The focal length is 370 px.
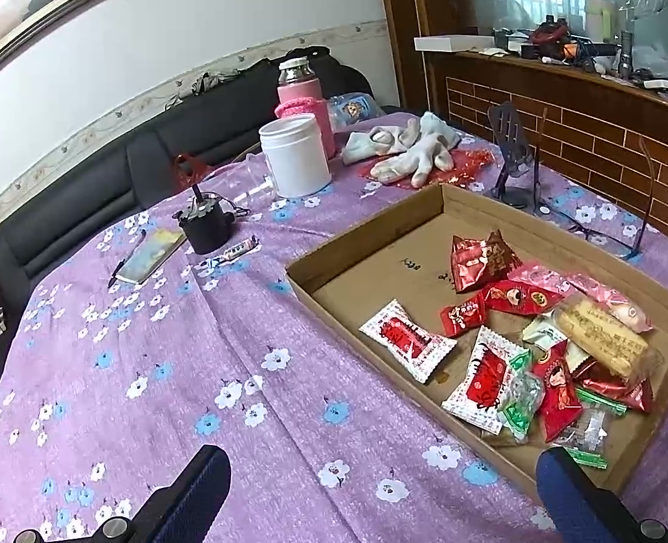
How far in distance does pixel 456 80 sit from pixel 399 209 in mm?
1145

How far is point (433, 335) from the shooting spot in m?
0.26

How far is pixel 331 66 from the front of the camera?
1.49 meters

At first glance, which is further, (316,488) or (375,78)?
(375,78)

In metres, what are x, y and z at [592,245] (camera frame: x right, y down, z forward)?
(0.224, -0.033, 0.269)

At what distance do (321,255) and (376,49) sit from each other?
1.75 meters

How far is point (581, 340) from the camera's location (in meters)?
0.20

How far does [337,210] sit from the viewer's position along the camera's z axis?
46.3 cm

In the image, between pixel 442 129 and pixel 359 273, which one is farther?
pixel 442 129

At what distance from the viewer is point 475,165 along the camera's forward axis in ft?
1.49

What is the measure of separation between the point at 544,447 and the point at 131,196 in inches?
61.73

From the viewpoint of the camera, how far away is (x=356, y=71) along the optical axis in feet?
5.10

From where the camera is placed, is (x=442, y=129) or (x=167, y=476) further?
(x=442, y=129)

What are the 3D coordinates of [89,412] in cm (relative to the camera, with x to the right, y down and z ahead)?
(-26.2, 12.9, 30.7)

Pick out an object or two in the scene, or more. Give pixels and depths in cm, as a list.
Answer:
- white-and-red packet [406,340]: 26.4 cm
- notebook [149,256]: 51.1 cm
- purple flowered tablecloth [177,377]: 31.3 cm
- small black holder [205,222]: 45.4 cm
- pink bottle [301,104]: 55.2 cm
- shallow cardboard tray [370,243]: 37.3 cm

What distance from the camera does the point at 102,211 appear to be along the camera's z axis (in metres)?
1.31

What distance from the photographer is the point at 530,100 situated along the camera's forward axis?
3.001 ft

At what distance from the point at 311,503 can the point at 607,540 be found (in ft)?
0.63
